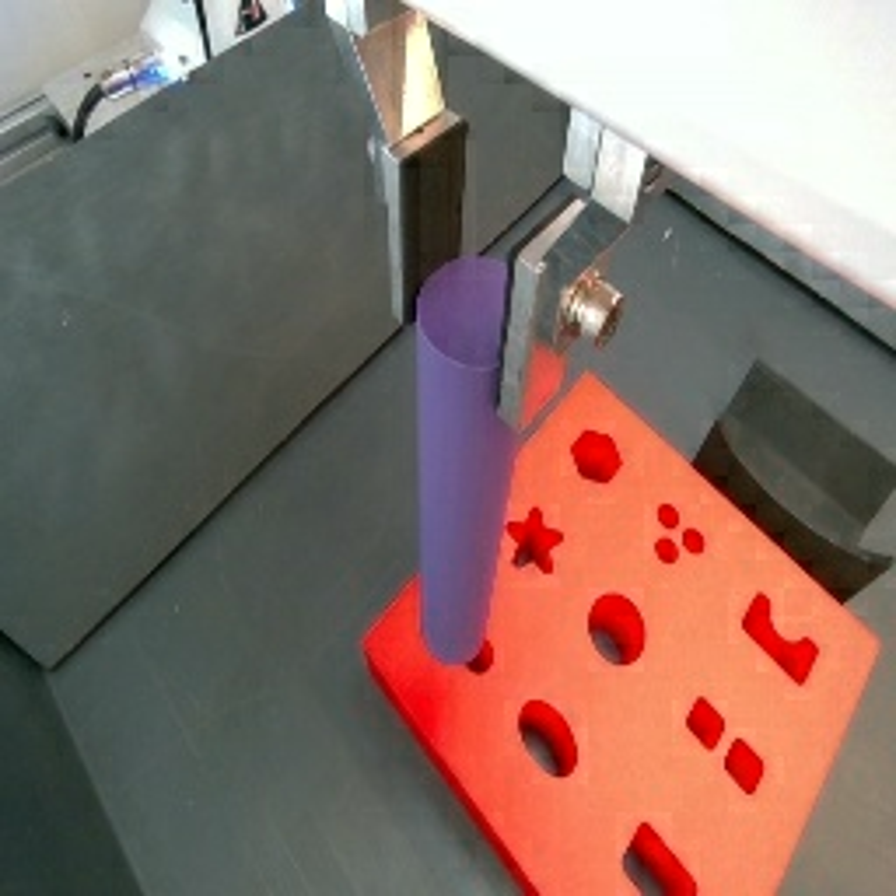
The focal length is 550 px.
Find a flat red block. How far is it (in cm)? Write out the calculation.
Pixel: (666, 719)
Opposite edges: (490, 836), (766, 538)
Apparent size = sqrt((766 - 490)**2 + (836 - 538)**2) = 406 px
Real size ~ 23.1 cm
Depth = focal length * real size / apparent size = 550 * 23.1 / 406 = 31.3 cm
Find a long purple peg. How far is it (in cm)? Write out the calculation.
Pixel: (456, 474)
Opposite edges: (418, 460), (512, 460)
Apparent size = 512 - 418 = 94 px
Real size ~ 3.1 cm
Depth = focal length * real size / apparent size = 550 * 3.1 / 94 = 18.1 cm
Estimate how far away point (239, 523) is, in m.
0.423
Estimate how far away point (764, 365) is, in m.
0.446
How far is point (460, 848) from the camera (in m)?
0.332
